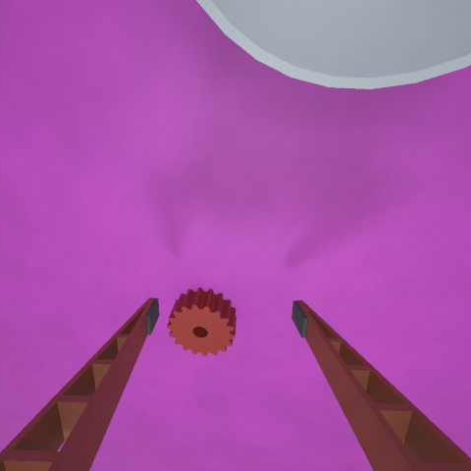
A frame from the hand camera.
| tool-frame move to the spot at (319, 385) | 0.079 m to the right, 0.101 m down, 0.054 m forward |
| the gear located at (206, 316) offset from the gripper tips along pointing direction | 0.031 m |
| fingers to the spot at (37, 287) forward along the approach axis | 0.067 m |
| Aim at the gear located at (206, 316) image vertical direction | down |
